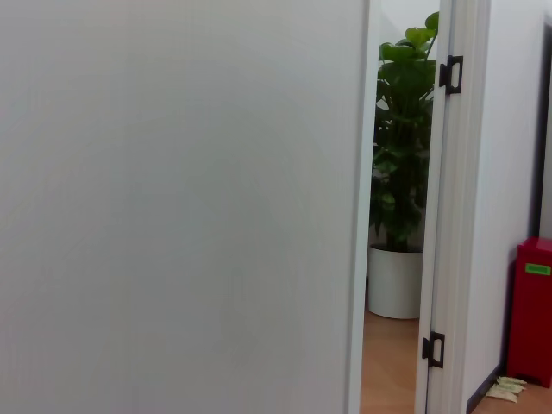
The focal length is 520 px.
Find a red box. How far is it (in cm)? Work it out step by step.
Location: (530, 351)
Edges: (529, 239), (529, 377)
Size in pixels = 377 − 239 = 138 px
Actual size ≈ 57.0 cm
Distance from the camera = focal length × actual size ÷ size in pixels = 520 × 57.0 ÷ 138 = 214.8 cm
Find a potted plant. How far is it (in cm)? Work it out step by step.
Location: (407, 68)
Edges: (390, 316), (409, 29)
Size in pixels = √((409 − 390)² + (316 − 29)²) = 288 px
Actual size ≈ 142.6 cm
Distance from the camera = focal length × actual size ÷ size in pixels = 520 × 142.6 ÷ 288 = 257.5 cm
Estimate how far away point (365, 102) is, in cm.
98.3
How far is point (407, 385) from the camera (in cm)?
207.2
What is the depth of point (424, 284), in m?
1.750
